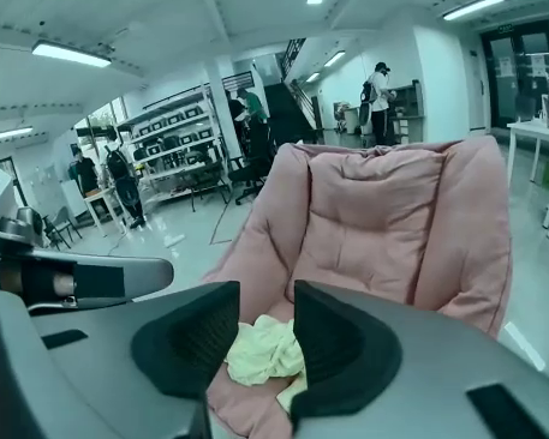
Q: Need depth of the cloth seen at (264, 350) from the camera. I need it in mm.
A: 381 millimeters.
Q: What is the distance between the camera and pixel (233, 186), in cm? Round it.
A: 318 centimeters.
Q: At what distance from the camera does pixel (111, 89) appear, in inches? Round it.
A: 93 inches.
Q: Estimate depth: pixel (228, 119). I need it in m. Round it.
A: 3.00 meters.
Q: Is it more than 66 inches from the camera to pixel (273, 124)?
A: Yes.
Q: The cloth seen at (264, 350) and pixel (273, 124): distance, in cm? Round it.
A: 237 centimeters.
